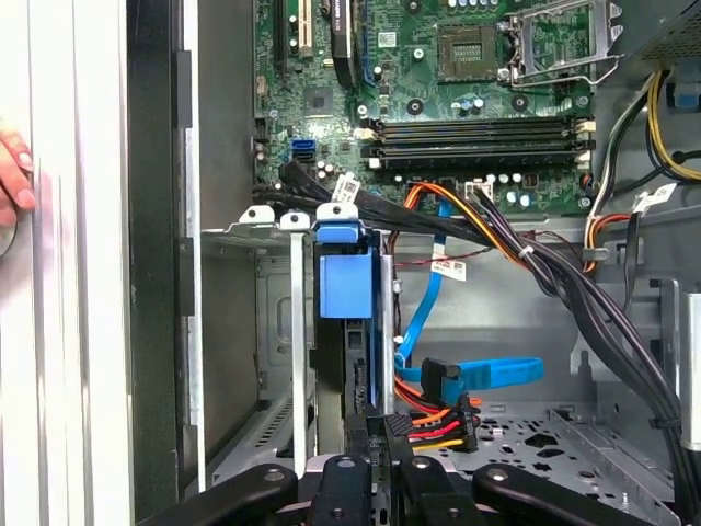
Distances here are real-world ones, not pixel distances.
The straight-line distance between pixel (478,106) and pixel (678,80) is 145 mm.
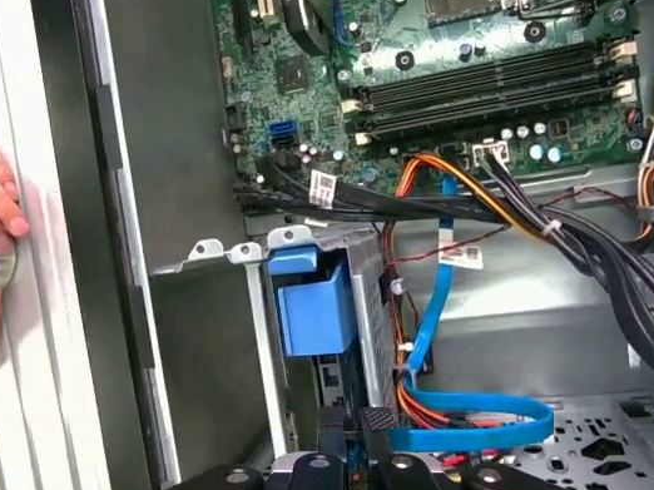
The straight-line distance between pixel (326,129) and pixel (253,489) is 246 mm.
